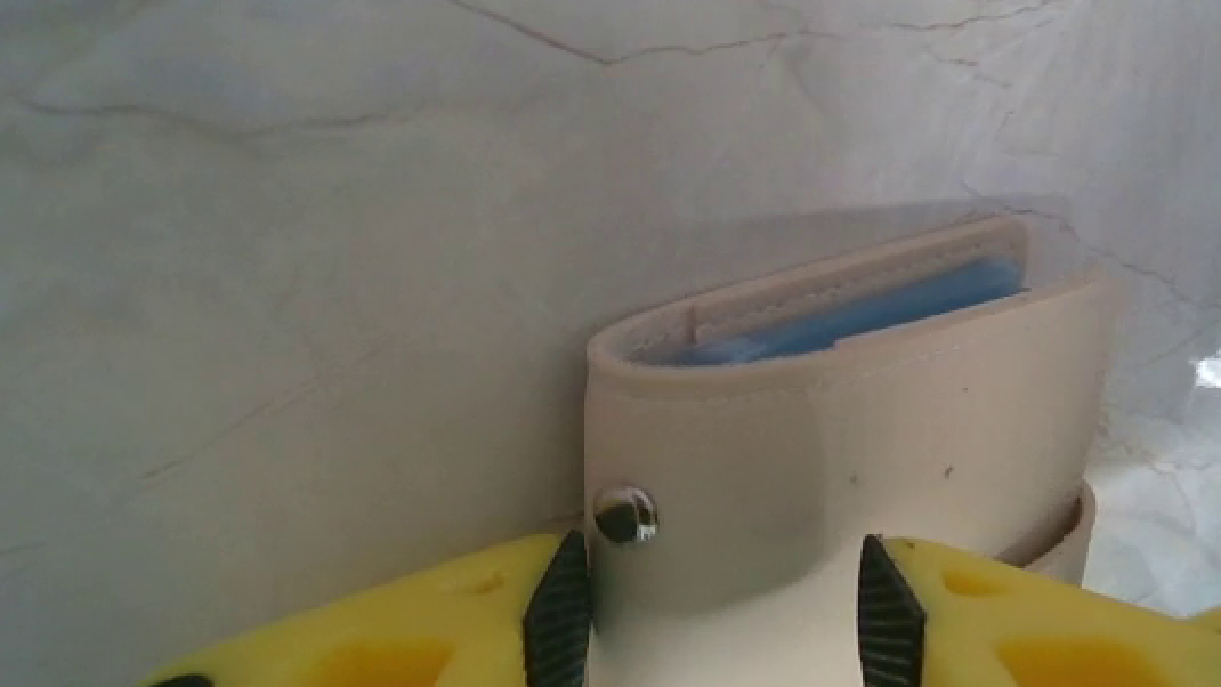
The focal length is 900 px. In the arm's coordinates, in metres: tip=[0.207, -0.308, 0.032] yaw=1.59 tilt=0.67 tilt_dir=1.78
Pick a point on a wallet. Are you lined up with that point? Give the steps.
Wallet: at (845, 425)
Going straight down, the gripper lands at: (724, 583)
Error right in the picture ≈ 0.013 m
Error up in the picture ≈ 0.015 m
Picture right, in the arm's axes = (cos(yaw), sin(yaw)) = (cos(1.59), sin(1.59)) = (-0.019, 1.000)
Picture up, in the arm's axes = (-sin(yaw), cos(yaw)) = (-1.000, -0.019)
Move = error right × picture right + error up × picture up = 0.013 × (-0.019, 1.000) + 0.015 × (-1.000, -0.019) = (-0.015, 0.013) m
New position = tip + move = (0.207, -0.308) + (-0.015, 0.013) = (0.192, -0.295) m
Distance to move = √((-0.015)² + 0.013²) = 0.01985 m
Lined up (within 0.02 m)? 0.01985 < 0.02, so yes
